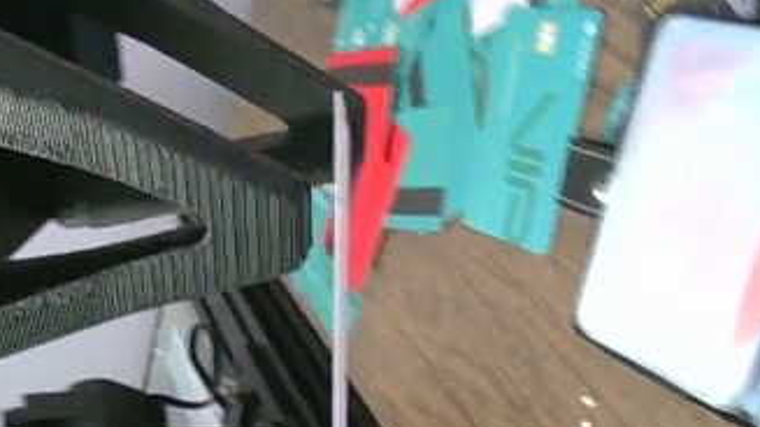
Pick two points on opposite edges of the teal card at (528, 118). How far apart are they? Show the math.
Actual size: about 8.5 cm
Edges: (502, 240), (552, 11)
Size in the image = sqrt((552 - 502)^2 + (240 - 11)^2) = 234 px
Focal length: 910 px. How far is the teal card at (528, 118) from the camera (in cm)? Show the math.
Depth = focal length * actual size / size in the image = 910 * 8.5 / 234 = 33.1 cm
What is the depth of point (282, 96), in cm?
16.0
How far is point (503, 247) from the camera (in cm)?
35.1
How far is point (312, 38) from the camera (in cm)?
52.2
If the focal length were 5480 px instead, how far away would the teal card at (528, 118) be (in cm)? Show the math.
Depth = focal length * actual size / size in the image = 5480 * 8.5 / 234 = 199.1 cm
